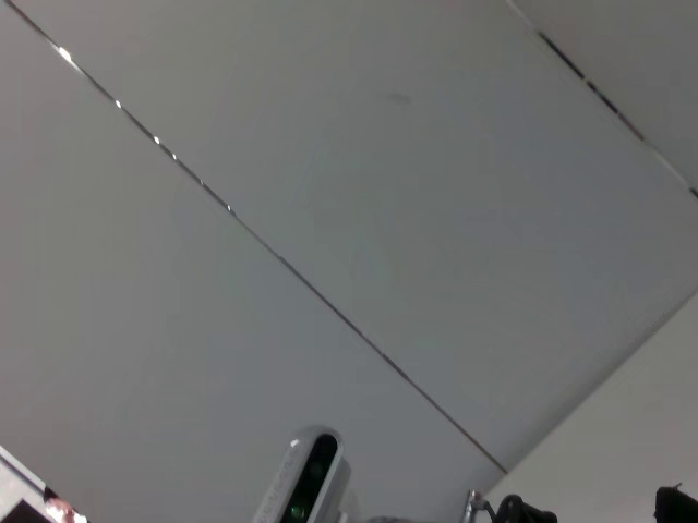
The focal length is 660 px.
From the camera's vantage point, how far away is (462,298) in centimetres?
79.4

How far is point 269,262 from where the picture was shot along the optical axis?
77.5 centimetres

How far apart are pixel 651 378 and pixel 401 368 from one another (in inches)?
10.84

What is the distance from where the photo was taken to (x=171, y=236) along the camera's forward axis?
30.09 inches

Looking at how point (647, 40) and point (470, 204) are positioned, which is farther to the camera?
point (470, 204)

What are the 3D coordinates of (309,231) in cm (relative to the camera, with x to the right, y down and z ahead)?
(-5.6, -3.7, 77.5)

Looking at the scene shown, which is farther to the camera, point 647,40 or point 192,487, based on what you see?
point 192,487

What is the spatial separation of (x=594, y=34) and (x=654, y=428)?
0.415m

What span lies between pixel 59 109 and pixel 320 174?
0.989 ft

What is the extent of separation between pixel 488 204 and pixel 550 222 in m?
0.078

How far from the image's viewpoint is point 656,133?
766mm

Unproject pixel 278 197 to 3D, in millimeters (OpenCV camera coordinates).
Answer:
(-91, -76, 770)

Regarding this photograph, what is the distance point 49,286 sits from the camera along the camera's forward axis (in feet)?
2.487

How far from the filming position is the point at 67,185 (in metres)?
0.755

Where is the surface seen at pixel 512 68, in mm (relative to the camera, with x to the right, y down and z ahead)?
(181, -227, 774)

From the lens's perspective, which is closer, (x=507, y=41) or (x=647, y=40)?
(x=647, y=40)

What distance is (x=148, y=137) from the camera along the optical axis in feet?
2.489

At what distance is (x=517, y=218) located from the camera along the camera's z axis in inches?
31.10

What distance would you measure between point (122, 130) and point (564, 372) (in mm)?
591

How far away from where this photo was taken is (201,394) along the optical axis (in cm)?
78.1

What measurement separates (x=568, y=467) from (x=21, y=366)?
621mm
